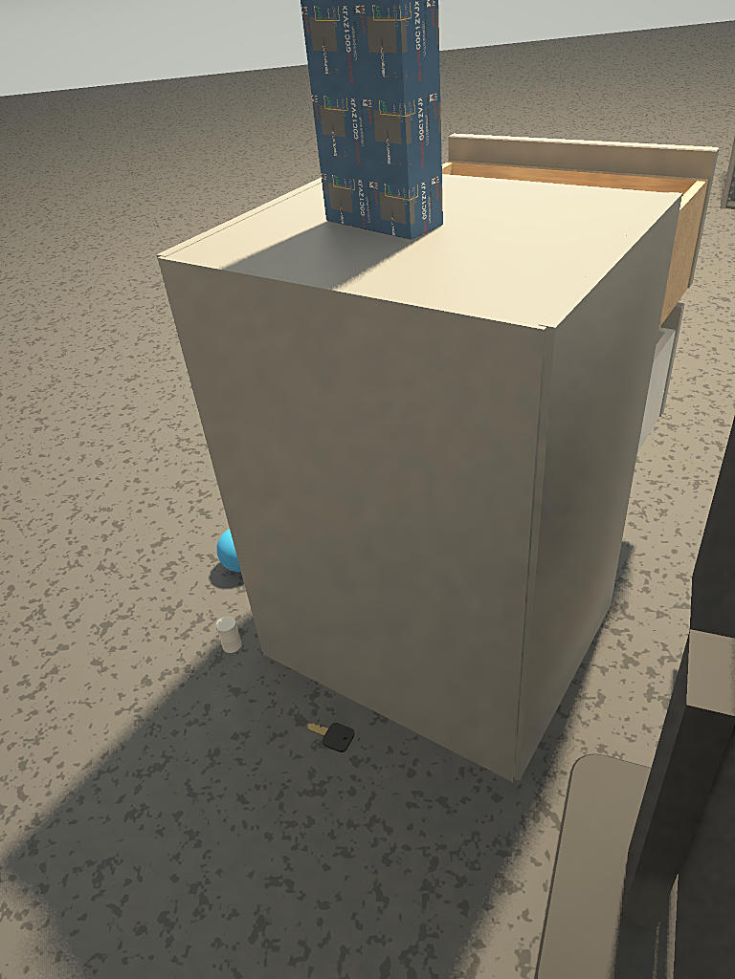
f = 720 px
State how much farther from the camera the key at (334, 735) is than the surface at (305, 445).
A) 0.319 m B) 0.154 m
B
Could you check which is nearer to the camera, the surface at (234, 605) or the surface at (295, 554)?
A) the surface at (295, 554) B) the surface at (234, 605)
A
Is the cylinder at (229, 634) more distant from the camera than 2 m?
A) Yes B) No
B
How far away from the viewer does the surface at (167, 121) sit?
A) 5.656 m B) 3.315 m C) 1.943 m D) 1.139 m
B
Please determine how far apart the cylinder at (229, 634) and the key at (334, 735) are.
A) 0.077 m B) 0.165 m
B
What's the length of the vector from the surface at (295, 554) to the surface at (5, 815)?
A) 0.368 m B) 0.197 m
A
